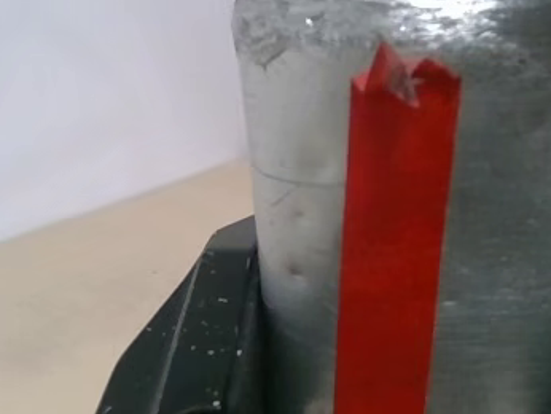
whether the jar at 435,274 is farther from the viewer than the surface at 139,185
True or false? false
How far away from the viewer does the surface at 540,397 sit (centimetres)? 6.5 centimetres
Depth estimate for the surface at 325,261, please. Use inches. 2.5 inches
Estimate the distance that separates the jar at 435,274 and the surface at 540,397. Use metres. 0.020 metres
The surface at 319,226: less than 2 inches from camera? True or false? false
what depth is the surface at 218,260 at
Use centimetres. 7.6 centimetres
